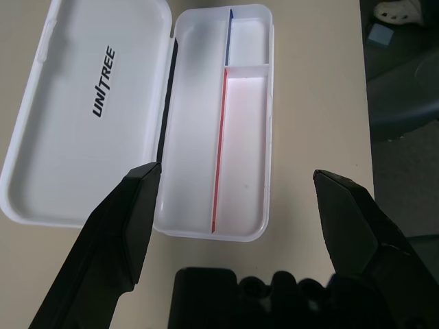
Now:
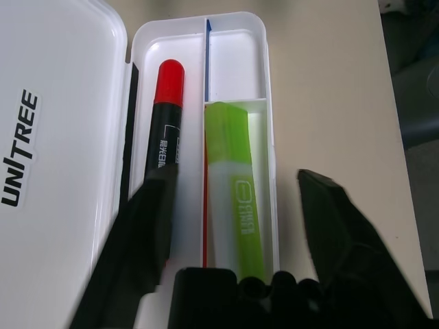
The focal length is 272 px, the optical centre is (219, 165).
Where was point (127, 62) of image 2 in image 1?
[171, 37]
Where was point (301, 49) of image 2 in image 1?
[298, 33]
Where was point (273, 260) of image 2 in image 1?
[264, 175]
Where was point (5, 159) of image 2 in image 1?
[95, 86]
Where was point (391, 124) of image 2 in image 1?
[358, 87]
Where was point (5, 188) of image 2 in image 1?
[95, 104]
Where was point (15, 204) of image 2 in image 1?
[99, 115]
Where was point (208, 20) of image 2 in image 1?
[231, 9]
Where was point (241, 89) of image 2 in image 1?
[251, 60]
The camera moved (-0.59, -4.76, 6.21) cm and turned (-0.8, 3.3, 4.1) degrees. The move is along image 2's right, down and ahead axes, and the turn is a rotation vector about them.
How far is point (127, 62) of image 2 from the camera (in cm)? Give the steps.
Same point in image 1: (171, 37)
Lens distortion: small
Corrected for the turn = (171, 37) rotated by (0.8, -3.3, -4.1) degrees = (145, 35)
Disparity in y = 35 - 62 = -27 px
Pixels from centre = 35 - 165 = -130 px
Depth = (focal length * move down - pixels from centre * move ahead) / disparity = (272 * (-4.76) - (-130) * 6.21) / (-27) = (-1294.72 - (-807.3)) / (-27) = -487.42 / (-27) = 18.1 cm
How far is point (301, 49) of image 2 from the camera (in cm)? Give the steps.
Same point in image 1: (298, 33)
Lens distortion: small
Corrected for the turn = (298, 33) rotated by (0.8, -3.3, -4.1) degrees = (272, 25)
Disparity in x = 272 - 301 = -29 px
Pixels from centre = 272 - 219 = 53 px
Depth = (focal length * move right - pixels from centre * move ahead) / disparity = (272 * (-0.59) - 53 * 6.21) / (-29) = (-160.48 - 329.13) / (-29) = -489.61 / (-29) = 16.9 cm
